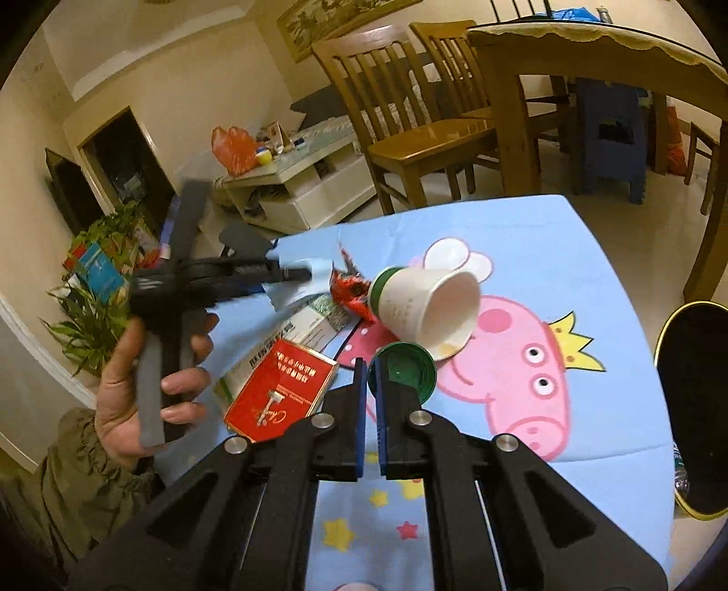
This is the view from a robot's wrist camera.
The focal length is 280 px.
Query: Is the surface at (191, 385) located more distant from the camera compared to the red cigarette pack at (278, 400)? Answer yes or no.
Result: no
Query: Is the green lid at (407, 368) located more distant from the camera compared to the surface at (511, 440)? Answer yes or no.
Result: yes
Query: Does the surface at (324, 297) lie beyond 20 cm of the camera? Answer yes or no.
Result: yes
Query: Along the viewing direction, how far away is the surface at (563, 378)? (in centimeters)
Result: 16.4 cm
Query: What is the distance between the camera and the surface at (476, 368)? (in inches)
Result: 7.9 in
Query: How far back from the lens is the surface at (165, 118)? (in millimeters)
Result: 2183 mm
